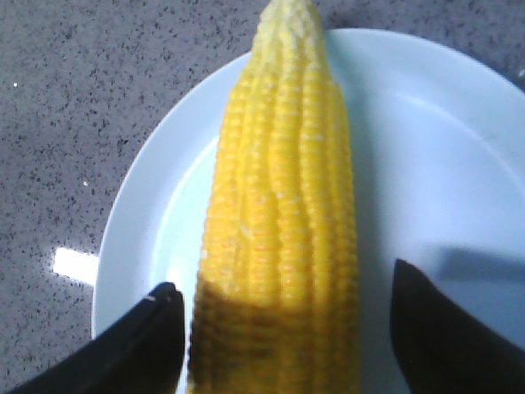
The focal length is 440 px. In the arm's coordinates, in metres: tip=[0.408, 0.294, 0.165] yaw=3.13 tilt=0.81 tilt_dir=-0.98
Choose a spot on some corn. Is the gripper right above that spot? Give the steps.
Corn: pixel (275, 348)
Where the gripper would land: (292, 311)
Gap right in the picture ≈ -0.001 m
Gap up in the picture ≈ -0.008 m
Picture right, in the arm's axes = (cos(yaw), sin(yaw)) = (cos(3.13), sin(3.13)) = (-1.000, 0.012)
Picture up, in the arm's axes = (-sin(yaw), cos(yaw)) = (-0.012, -1.000)
Move = gap right × picture right + gap up × picture up = -0.001 × (-1.000, 0.012) + (-0.008) × (-0.012, -1.000) = (0.001, 0.008) m
New position = tip + move = (0.408, 0.294) + (0.001, 0.008) = (0.409, 0.302) m
Length of the move = √(0.001² + 0.008²) = 0.008 m
Lined up (within 0.02 m)? 0.008 < 0.02, so yes
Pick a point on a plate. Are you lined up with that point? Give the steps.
Plate: pixel (459, 161)
Where the gripper would land: (292, 311)
Gap right in the picture ≈ 0.040 m
Gap up in the picture ≈ 0.044 m
Picture right, in the arm's axes = (cos(yaw), sin(yaw)) = (cos(3.13), sin(3.13)) = (-1.000, 0.012)
Picture up, in the arm's axes = (-sin(yaw), cos(yaw)) = (-0.012, -1.000)
Move = gap right × picture right + gap up × picture up = 0.040 × (-1.000, 0.012) + 0.044 × (-0.012, -1.000) = (-0.041, -0.044) m
New position = tip + move = (0.408, 0.294) + (-0.041, -0.044) = (0.367, 0.250) m
Length of the move = √((-0.041)² + (-0.044)²) = 0.060 m
Lined up (within 0.02 m)? 0.060 ≥ 0.02, so no
